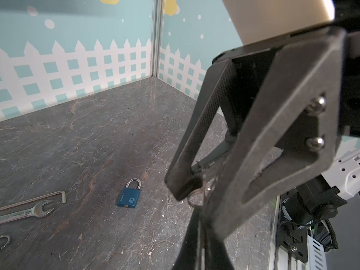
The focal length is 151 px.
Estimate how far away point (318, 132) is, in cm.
7.1
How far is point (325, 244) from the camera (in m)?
0.375
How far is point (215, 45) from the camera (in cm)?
62.2
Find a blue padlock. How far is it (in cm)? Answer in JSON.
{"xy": [129, 197], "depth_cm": 32.3}
